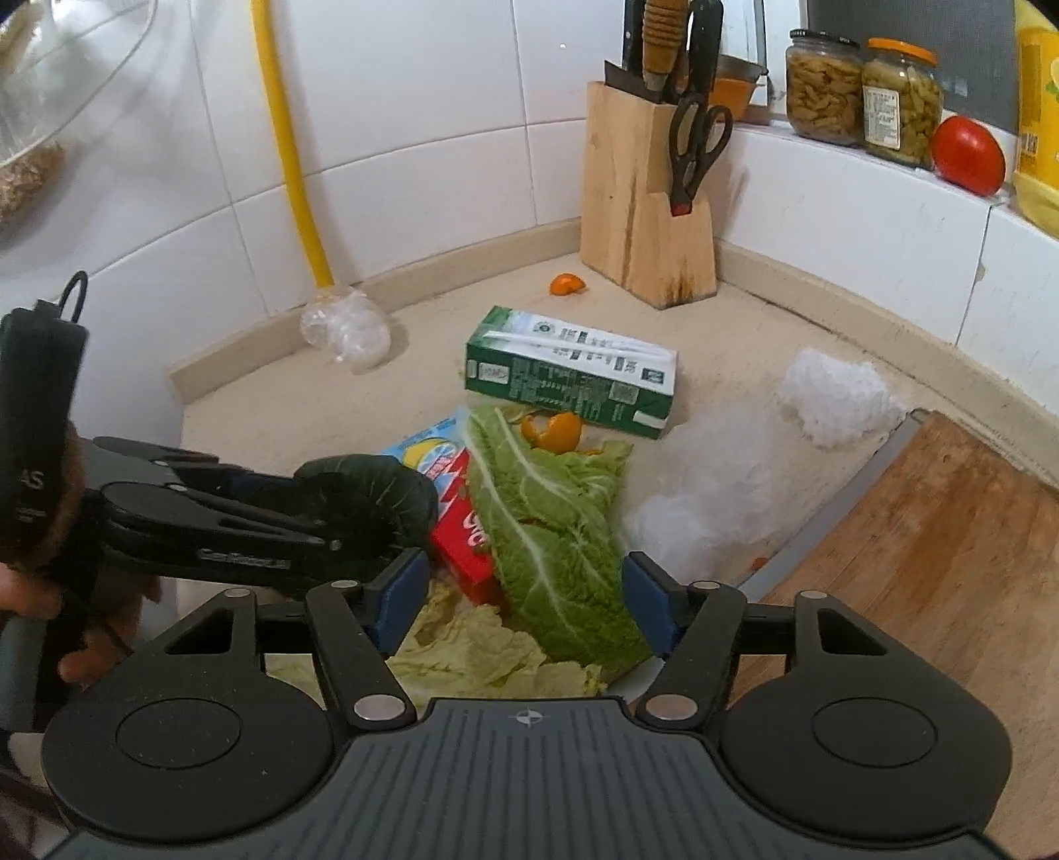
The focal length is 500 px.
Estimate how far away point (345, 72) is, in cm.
34.3
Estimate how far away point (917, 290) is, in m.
0.30
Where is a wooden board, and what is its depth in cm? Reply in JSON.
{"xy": [927, 550], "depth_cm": 18.4}
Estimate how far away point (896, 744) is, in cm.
4.1
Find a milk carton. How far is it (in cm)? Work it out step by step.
Position in the image: (570, 378)
Edges: (466, 343), (673, 397)
Size in pixels = √((673 - 466)² + (397 - 343)²) = 214 px
Actual size ≈ 12.8 cm
Distance from the camera = focal length · actual size / size in pixels = 500 · 12.8 / 214 = 29.9 cm
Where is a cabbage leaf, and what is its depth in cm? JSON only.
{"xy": [550, 523], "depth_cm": 20.7}
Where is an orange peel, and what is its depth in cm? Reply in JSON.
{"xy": [553, 430], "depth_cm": 27.1}
